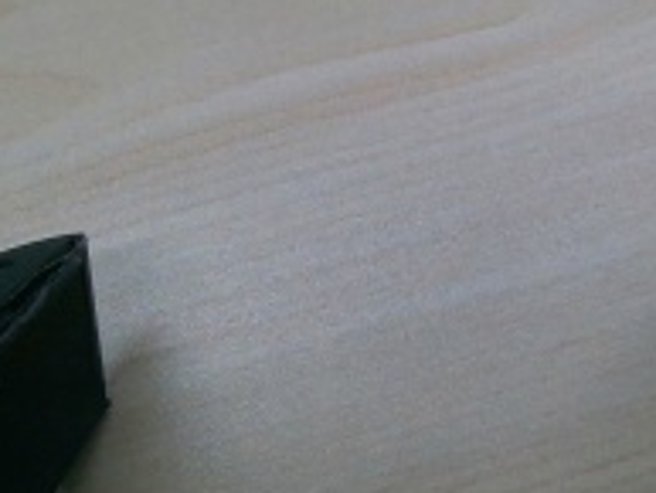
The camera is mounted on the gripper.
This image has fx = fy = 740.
Prompt: ok so the point at (134, 93) and the point at (528, 464), which one is further away from the camera in this shot
Response: The point at (134, 93)

Prompt: How far off is the point at (8, 93) from whoever took this picture? No need to be exact.
Response: Approx. 12 centimeters

Prompt: Compute the depth of the point at (137, 266) in camera coordinates. No need to be exact.
Response: Approx. 11 centimeters

Prompt: Estimate the camera's range to the point at (562, 263). No need to be exact.
Response: Approx. 11 centimeters

Prompt: In this picture, how far from the camera is the point at (606, 467)? No need to be exact.
Response: Approx. 9 centimeters

